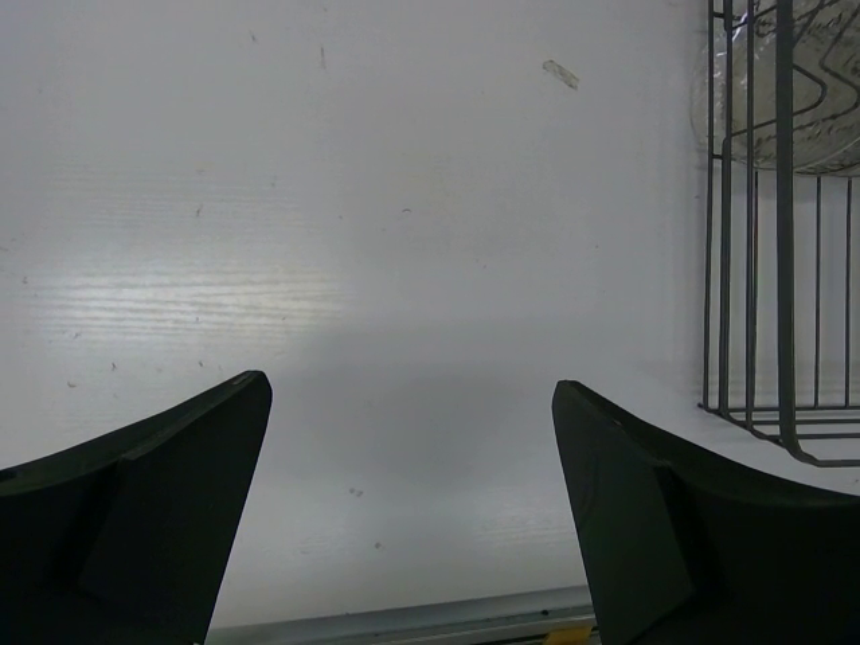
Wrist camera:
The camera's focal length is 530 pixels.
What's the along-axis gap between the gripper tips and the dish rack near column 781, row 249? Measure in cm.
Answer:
15.2 cm
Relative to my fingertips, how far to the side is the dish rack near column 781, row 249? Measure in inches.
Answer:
right: 8.4 in
